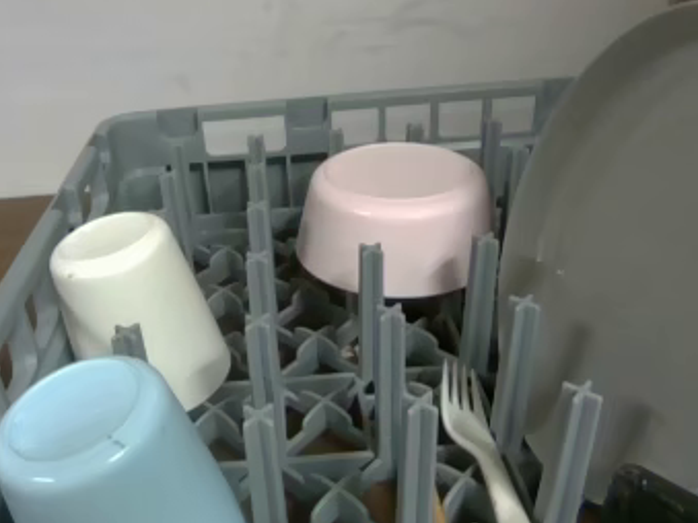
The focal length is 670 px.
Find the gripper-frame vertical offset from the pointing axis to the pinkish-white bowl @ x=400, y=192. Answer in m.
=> down: 0.048m
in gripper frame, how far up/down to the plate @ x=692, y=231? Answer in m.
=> down: 0.022m
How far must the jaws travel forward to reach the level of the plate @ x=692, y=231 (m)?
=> around 0.150m
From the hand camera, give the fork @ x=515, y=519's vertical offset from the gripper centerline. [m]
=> down: 0.121m
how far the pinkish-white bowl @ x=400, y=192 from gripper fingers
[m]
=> around 0.274m
